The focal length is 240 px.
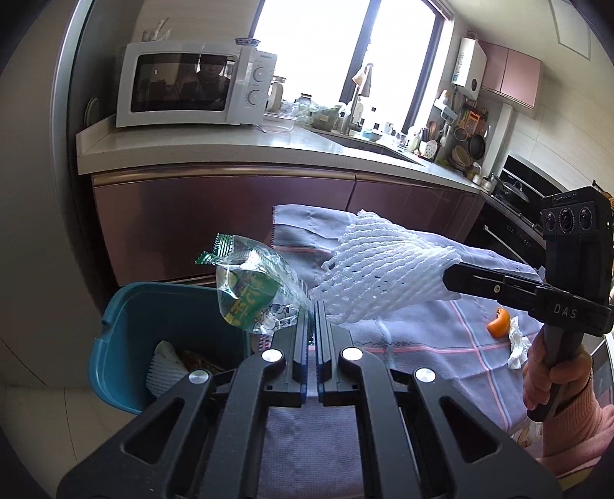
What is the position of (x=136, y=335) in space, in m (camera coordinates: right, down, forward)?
(-0.266, 0.134, 0.271)

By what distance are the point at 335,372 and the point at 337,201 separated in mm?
687

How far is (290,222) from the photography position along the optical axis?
1.277ft

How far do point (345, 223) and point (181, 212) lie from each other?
1.210 feet

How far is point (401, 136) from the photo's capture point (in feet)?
5.248

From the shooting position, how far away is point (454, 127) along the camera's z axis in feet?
5.480

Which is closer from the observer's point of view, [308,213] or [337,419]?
[337,419]

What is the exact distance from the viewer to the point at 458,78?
127.2cm

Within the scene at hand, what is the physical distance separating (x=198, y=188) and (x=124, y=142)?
0.217 metres

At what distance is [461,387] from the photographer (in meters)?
0.204

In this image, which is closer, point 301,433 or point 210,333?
point 301,433

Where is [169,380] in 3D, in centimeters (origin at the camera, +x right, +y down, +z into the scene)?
(-22.3, 21.1, 28.4)

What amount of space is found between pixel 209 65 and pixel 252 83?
0.147 meters

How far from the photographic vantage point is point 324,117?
1027 millimetres

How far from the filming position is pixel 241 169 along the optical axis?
0.503 meters

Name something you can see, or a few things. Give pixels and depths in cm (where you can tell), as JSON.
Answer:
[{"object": "blue bin", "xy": [111, 369]}, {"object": "white foam fruit net", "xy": [384, 269]}, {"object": "orange peel", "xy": [499, 323], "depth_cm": 29.3}, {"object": "crumpled tissue", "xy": [516, 342]}, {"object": "microwave", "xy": [192, 85], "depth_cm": 46.5}, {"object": "grey checked tablecloth", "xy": [421, 361], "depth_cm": 22.8}]

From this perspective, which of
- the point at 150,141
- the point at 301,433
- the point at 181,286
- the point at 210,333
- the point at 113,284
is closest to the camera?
the point at 301,433

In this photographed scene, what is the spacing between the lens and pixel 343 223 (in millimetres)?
419
